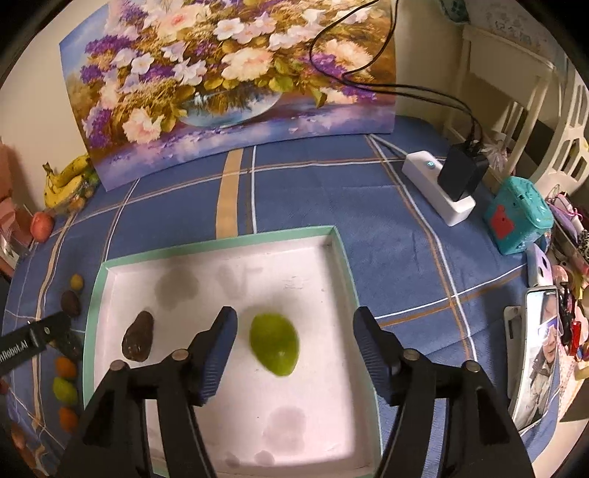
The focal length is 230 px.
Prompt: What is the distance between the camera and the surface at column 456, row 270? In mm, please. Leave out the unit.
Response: 200

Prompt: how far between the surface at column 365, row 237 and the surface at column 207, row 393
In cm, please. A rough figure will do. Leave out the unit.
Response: 21

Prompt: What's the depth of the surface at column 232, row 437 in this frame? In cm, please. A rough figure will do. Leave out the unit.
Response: 14

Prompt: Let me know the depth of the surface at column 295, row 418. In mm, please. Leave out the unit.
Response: 148

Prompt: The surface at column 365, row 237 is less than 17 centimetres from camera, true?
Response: No

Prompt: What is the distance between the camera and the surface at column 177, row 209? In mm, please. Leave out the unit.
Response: 277

